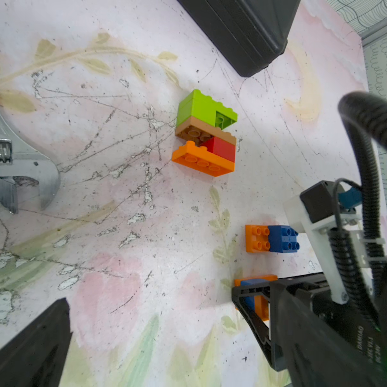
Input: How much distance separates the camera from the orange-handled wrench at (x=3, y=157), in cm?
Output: 14.1 centimetres
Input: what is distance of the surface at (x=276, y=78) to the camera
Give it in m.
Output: 0.376 metres
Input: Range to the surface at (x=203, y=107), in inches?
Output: 9.0 inches
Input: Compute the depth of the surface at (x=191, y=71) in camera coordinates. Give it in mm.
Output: 268 millimetres
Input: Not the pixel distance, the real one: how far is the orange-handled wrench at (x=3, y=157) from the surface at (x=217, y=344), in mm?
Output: 256 millimetres
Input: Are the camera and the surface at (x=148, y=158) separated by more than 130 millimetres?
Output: yes
